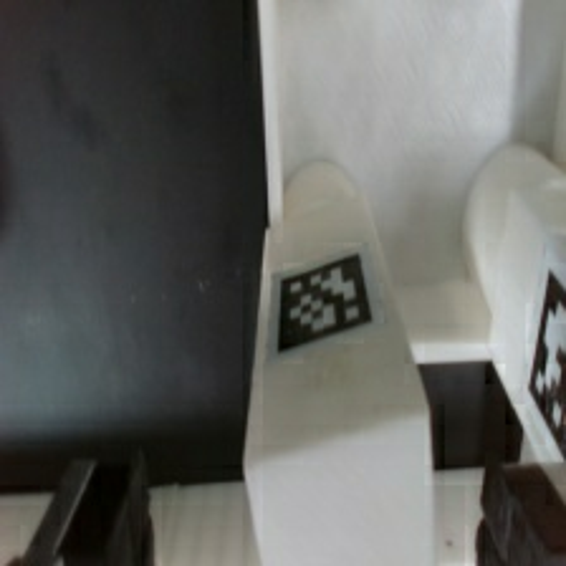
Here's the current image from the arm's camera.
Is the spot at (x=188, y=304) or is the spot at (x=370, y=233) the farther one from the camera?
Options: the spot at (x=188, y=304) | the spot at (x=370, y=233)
the spot at (x=188, y=304)
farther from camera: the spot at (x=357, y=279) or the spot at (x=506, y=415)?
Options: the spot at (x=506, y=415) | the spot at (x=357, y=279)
the spot at (x=506, y=415)
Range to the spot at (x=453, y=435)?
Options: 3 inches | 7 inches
7 inches
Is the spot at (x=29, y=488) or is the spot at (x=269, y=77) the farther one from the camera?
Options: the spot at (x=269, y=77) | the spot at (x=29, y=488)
the spot at (x=29, y=488)
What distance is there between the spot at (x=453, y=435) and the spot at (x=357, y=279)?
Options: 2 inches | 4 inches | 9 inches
4 inches
